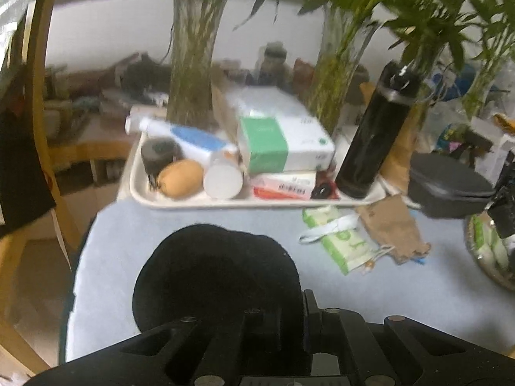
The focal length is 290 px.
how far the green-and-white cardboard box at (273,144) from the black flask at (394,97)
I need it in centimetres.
18.9 centimetres
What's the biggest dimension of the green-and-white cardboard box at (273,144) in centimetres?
14.2 centimetres
